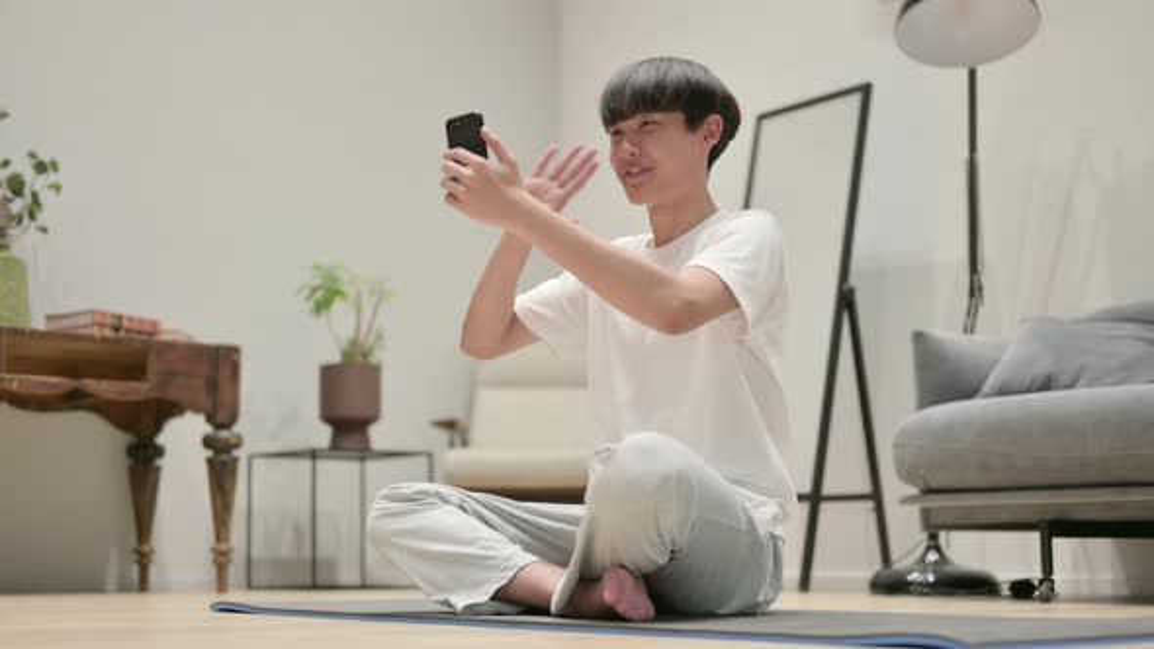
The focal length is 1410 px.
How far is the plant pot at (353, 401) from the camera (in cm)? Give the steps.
Opposite edges: (349, 362), (349, 451)
Real span ≈ 27.9 cm
Apparent span = 451 − 362 = 89 px
Distance = focal length × real span / apparent span = 1410 × 27.9 / 89 = 442.0 cm
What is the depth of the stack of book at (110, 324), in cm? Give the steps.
Opposite edges: (45, 317), (161, 327)
Real span ≈ 31.3 cm
Apparent span = √((161 − 45)² + (327 − 317)²) = 116 px
Distance = focal length × real span / apparent span = 1410 × 31.3 / 116 = 380.5 cm
